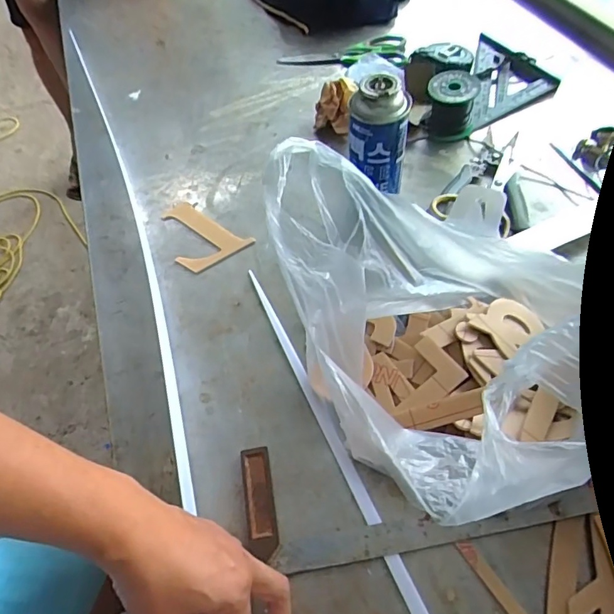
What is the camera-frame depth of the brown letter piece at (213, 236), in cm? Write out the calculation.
Edges: (164, 213), (237, 253)
True size across the view ≈ 11.1 cm
Size in the image = √((237 − 164)² + (253 − 213)²) = 83 px
Focal length ≈ 480 px
Distance = focal length × true size ÷ size in the image = 480 × 11.1 ÷ 83 = 64.2 cm
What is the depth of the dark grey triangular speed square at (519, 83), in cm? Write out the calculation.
Edges: (482, 33), (482, 129)
True size across the view ≈ 15.5 cm
Size in the image = 129 − 33 = 96 px
Distance = focal length × true size ÷ size in the image = 480 × 15.5 ÷ 96 = 77.5 cm
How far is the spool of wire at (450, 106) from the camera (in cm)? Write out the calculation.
Edges: (454, 70), (454, 140)
True size across the view ≈ 10.6 cm
Size in the image = 140 − 70 = 70 px
Distance = focal length × true size ÷ size in the image = 480 × 10.6 ÷ 70 = 72.7 cm
